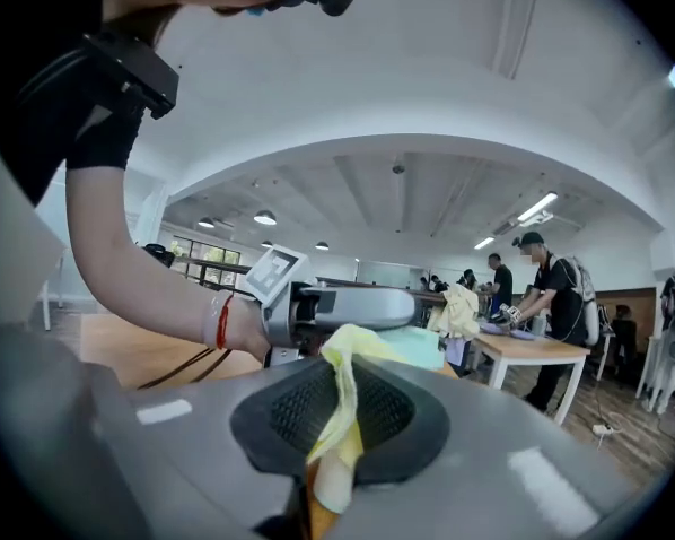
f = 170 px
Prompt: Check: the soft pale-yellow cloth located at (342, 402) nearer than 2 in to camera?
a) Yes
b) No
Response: b)

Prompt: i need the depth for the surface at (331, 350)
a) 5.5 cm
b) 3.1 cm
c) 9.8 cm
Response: c)

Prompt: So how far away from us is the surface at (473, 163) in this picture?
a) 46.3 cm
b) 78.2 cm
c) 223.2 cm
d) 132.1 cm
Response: c)

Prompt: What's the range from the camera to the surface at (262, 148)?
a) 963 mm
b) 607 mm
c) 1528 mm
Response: c)

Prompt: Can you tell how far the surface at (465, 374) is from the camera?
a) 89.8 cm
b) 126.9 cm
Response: b)

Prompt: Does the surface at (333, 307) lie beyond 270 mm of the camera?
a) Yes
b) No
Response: b)

